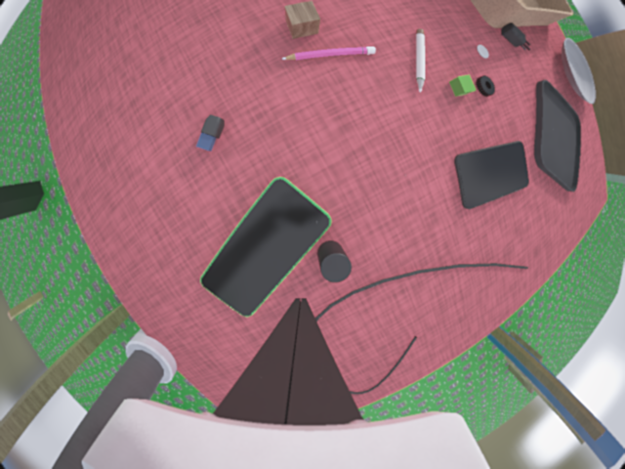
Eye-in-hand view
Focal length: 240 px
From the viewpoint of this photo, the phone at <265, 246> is 9.9 inches away.
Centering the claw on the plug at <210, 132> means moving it 3.7 inches left and 4.8 inches up.
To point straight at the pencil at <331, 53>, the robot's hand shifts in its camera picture up.
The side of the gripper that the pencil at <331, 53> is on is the right.
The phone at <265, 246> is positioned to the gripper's left.
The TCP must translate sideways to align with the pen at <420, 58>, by 5.2 inches right.
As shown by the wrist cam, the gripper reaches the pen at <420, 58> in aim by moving up.
